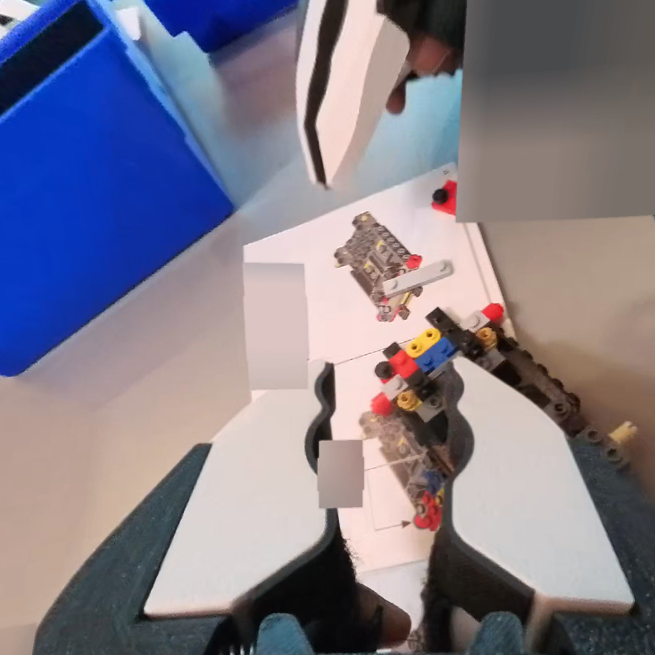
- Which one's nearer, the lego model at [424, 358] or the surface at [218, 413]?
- The nearer one is the lego model at [424, 358].
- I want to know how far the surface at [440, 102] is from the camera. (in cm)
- 26.2 centimeters or so.
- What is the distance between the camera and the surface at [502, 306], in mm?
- Somewhere near 171 millimeters.
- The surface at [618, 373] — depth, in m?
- The depth is 0.147 meters.
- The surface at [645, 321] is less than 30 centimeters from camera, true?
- yes
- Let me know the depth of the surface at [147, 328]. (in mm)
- It's 281 millimeters away.
